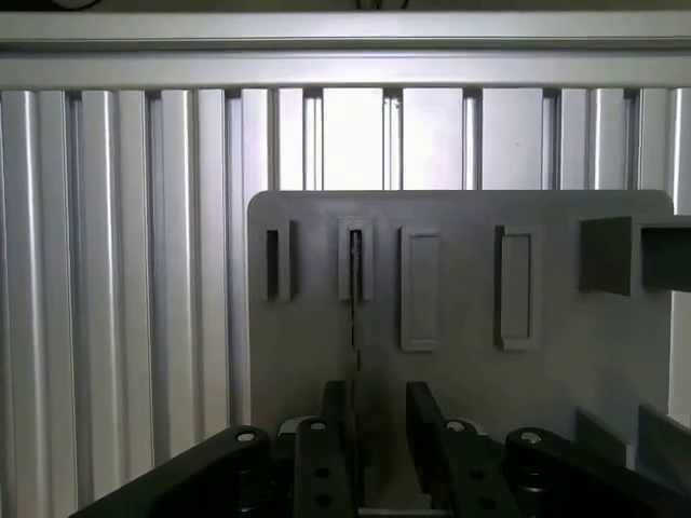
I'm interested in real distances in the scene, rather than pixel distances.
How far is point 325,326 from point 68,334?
5.21 inches

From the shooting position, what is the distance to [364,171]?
21.2 centimetres

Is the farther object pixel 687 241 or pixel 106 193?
pixel 106 193

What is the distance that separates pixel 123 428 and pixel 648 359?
0.268 metres

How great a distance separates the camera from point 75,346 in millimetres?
216

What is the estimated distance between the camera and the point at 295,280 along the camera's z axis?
0.671 ft

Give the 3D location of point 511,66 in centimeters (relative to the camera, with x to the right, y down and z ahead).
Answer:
(8.3, -9.8, 21.0)

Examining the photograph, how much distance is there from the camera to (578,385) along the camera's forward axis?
0.682ft

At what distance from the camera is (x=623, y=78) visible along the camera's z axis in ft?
0.688

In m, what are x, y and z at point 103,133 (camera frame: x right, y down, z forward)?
(-0.121, -0.066, 0.211)

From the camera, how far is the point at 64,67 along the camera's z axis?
0.211 metres

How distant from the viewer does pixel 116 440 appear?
217 millimetres

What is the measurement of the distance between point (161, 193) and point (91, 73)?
6.9 centimetres

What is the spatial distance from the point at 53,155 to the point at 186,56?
0.084 m

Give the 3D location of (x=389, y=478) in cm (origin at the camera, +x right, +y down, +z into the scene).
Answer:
(2.2, 10.7, 21.0)

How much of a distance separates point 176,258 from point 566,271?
193 millimetres

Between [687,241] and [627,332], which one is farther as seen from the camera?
[627,332]

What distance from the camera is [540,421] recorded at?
0.209 m

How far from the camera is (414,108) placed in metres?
0.211

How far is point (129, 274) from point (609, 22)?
0.886 feet
